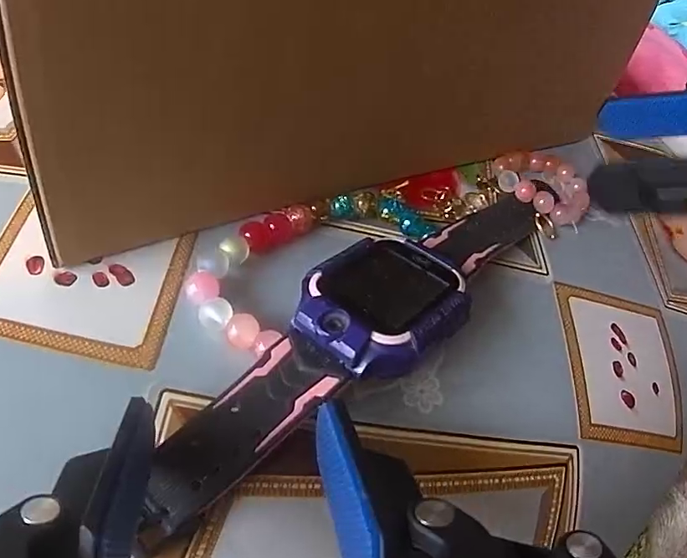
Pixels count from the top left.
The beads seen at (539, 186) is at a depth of 248 mm.
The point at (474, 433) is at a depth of 173 mm.
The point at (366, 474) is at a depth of 93 mm.
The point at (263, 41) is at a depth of 137 mm.
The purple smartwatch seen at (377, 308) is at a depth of 160 mm.
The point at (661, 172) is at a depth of 198 mm.
